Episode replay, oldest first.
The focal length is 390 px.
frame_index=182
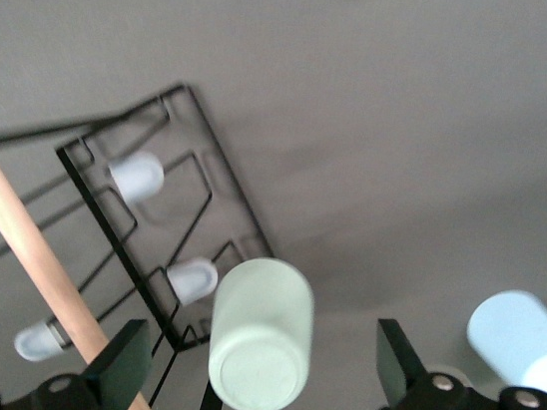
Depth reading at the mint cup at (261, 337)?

The z-distance from the camera to the mint cup at (261, 337) is 0.223 m.

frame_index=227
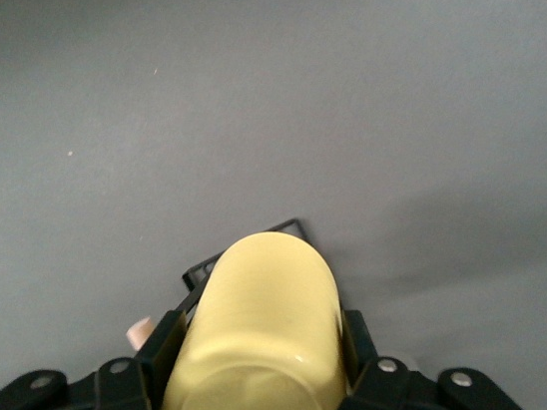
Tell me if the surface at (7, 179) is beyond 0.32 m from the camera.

yes

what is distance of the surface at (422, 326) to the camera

The surface at (422, 326) sits 0.363 m from the camera.

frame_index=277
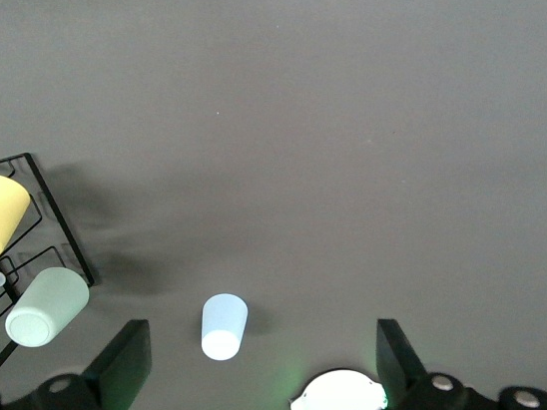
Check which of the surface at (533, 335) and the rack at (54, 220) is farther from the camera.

Of the surface at (533, 335) and the rack at (54, 220), the one farther from the camera is the surface at (533, 335).

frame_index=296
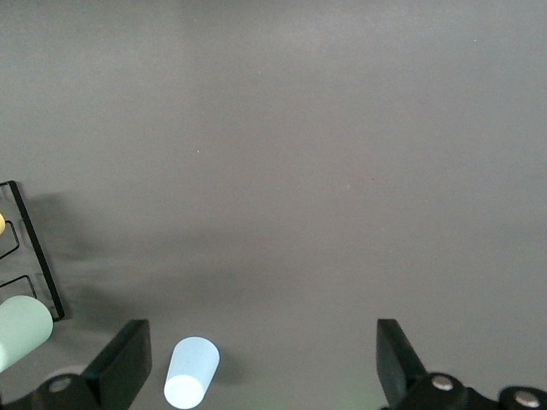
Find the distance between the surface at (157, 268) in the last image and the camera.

The photo places the surface at (157, 268) in the last image at a depth of 0.601 m.

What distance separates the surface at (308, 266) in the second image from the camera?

Measured from the camera, the surface at (308, 266) in the second image is 0.174 m away.

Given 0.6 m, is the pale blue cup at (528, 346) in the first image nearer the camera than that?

yes

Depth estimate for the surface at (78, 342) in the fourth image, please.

In camera coordinates, the surface at (78, 342) in the fourth image has a depth of 0.636 m.

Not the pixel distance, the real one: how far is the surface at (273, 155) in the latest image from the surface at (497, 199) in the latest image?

The 3D distance between the surface at (273, 155) in the latest image and the surface at (497, 199) in the latest image comes to 0.342 m.

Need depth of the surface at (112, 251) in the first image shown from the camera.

The distance between the lens and the surface at (112, 251) in the first image shown is 0.369 m.

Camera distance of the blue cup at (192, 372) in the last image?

The camera depth at the blue cup at (192, 372) in the last image is 0.561 m.

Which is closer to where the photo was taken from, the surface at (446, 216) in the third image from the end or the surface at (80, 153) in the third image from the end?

Looking at the surface at (446, 216) in the third image from the end and the surface at (80, 153) in the third image from the end, the camera sits closer to the surface at (446, 216) in the third image from the end.

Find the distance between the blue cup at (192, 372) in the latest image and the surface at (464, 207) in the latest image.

The distance separating the blue cup at (192, 372) in the latest image and the surface at (464, 207) in the latest image is roughly 0.469 m.

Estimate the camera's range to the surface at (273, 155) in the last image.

The distance between the lens and the surface at (273, 155) in the last image is 0.554 m.

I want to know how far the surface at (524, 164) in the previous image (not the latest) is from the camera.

The range from the camera to the surface at (524, 164) in the previous image (not the latest) is 0.587 m.

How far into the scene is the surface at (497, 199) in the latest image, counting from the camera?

Measured from the camera, the surface at (497, 199) in the latest image is 0.568 m away.

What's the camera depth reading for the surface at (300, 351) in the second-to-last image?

Looking through the camera, the surface at (300, 351) in the second-to-last image is about 0.709 m away.

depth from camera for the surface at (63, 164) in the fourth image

The photo places the surface at (63, 164) in the fourth image at a depth of 0.560 m.

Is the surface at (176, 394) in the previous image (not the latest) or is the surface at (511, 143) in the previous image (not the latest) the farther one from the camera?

Of the surface at (176, 394) in the previous image (not the latest) and the surface at (511, 143) in the previous image (not the latest), the more remote from the camera is the surface at (176, 394) in the previous image (not the latest).

